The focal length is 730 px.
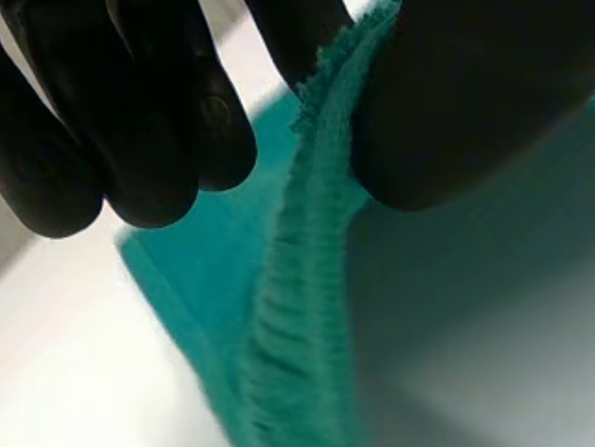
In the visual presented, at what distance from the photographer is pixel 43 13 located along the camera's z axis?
12.0cm

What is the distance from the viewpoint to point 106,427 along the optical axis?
0.350 metres

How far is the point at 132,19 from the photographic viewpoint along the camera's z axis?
5.37 inches

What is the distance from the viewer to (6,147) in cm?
11.4

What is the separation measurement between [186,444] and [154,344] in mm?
79

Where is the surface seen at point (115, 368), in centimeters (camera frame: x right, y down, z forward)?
(-9.8, 7.8, 38.3)

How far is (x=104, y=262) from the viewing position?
0.484 meters

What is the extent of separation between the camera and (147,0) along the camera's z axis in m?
0.135

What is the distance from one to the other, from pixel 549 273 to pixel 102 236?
0.349 metres

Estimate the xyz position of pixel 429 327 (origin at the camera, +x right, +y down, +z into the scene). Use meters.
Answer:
(0.046, 0.037, 0.262)

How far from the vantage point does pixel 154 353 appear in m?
0.369

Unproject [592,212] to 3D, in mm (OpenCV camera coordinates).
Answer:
(99, -4, 256)

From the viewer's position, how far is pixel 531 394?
0.733 ft

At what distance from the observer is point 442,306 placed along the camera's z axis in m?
0.265
